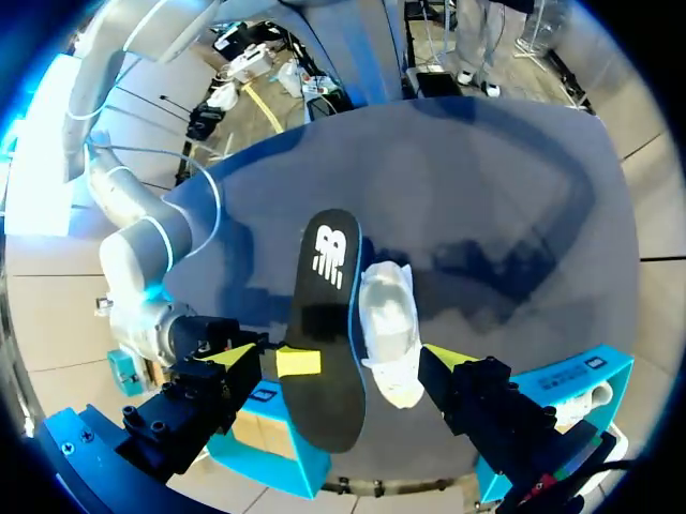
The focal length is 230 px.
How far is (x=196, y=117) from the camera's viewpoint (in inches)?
60.98

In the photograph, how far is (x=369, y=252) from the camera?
17.28 inches

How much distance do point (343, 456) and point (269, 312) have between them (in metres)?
0.444

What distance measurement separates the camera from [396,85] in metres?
0.655

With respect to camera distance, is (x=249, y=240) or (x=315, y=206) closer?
(x=315, y=206)

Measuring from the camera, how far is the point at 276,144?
51.8 centimetres

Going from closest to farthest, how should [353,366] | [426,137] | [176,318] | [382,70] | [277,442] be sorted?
[353,366] → [176,318] → [426,137] → [277,442] → [382,70]

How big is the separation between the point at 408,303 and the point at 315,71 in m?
1.270

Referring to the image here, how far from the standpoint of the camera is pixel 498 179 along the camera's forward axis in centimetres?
35.7

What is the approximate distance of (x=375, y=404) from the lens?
424 millimetres

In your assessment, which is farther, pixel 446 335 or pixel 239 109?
pixel 239 109

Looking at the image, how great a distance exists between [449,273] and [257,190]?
482mm

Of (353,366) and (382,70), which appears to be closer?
(353,366)

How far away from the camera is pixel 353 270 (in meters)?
0.203

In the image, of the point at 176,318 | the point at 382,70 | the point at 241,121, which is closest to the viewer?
the point at 176,318

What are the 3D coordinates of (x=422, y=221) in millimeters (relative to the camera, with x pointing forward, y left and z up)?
(408, -156, 79)

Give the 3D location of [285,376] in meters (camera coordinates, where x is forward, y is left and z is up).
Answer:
(0.203, 0.056, -0.114)

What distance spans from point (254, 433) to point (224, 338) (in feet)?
1.881

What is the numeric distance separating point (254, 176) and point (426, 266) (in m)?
0.469

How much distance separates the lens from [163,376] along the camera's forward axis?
1039 millimetres

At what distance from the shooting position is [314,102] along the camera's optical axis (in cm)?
94.5

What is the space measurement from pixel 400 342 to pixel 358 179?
0.325m

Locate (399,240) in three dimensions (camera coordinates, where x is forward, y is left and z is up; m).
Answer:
(0.422, -0.111, 0.042)
